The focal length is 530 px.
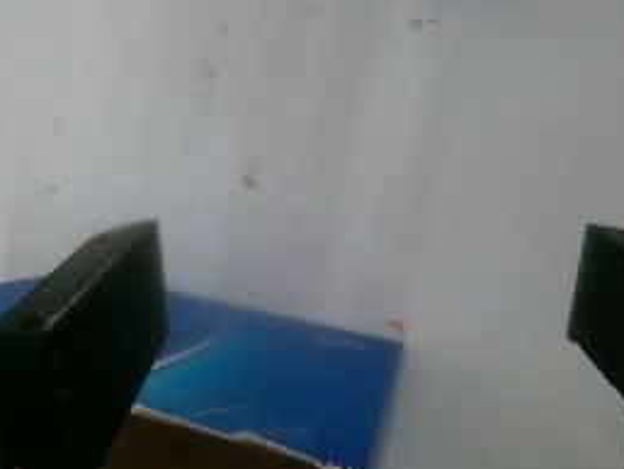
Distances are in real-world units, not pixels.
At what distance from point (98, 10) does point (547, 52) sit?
0.298 m

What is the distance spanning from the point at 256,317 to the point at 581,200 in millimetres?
210

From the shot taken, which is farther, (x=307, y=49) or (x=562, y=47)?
(x=307, y=49)

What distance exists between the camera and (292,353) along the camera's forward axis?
285 mm

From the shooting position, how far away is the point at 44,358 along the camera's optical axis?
0.222 feet

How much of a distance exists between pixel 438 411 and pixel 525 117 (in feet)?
0.619

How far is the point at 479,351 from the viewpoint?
12.80 inches

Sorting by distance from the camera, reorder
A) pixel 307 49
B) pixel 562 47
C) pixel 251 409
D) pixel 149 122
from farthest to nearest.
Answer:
pixel 149 122, pixel 307 49, pixel 562 47, pixel 251 409

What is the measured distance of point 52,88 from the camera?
0.383 metres

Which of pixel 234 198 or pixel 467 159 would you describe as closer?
pixel 467 159

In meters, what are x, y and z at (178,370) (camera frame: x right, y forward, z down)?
(-0.061, 0.240, 0.062)

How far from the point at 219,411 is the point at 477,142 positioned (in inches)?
8.41

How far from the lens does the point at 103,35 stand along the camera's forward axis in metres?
0.370

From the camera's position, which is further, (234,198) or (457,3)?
(234,198)

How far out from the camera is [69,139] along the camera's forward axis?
384 millimetres

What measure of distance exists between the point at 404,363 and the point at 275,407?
0.140 metres

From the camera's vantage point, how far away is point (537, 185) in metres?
0.309

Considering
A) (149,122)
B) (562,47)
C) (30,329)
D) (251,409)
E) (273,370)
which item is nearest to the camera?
(30,329)

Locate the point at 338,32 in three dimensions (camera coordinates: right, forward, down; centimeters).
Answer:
(1.7, 33.0, -12.6)

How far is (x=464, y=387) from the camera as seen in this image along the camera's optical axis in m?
0.329

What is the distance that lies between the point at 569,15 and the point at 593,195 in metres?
0.104

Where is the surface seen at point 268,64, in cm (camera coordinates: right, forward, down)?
(-2.8, 34.3, -11.1)

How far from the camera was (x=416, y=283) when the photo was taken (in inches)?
13.02
